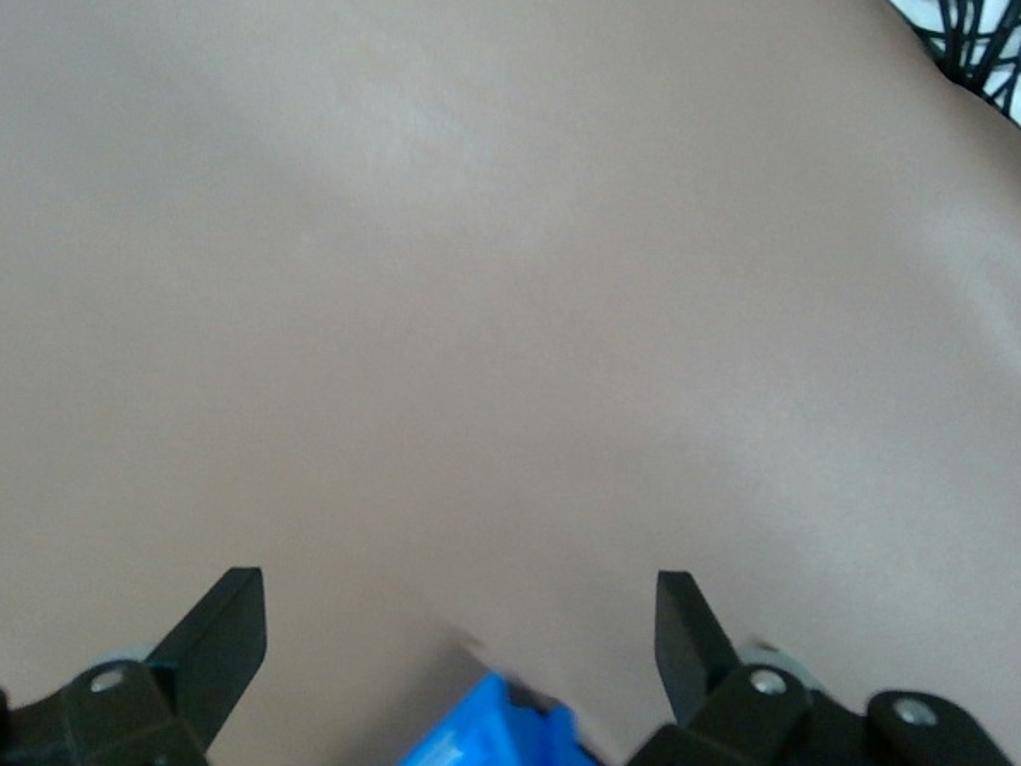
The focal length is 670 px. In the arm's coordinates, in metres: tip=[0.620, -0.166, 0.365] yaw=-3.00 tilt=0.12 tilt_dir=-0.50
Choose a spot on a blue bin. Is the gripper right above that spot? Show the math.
Blue bin: at (489, 730)
Spot straight below the gripper: (537, 431)
Error right in the picture ≈ -0.034 m
Error up in the picture ≈ -0.201 m
Picture right, in the arm's axes = (cos(yaw), sin(yaw)) = (cos(-3.00), sin(-3.00)) = (-0.990, -0.141)
Picture up, in the arm's axes = (-sin(yaw), cos(yaw)) = (0.141, -0.990)
Move = error right × picture right + error up × picture up = -0.034 × (-0.990, -0.141) + (-0.201) × (0.141, -0.990) = (0.005, 0.204) m
Target = tip + move = (0.620, -0.166) + (0.005, 0.204) = (0.625, 0.038) m
Distance to move = √(0.005² + 0.204²) = 0.204 m
Lined up (within 0.02 m)? 0.204 ≥ 0.02, so no
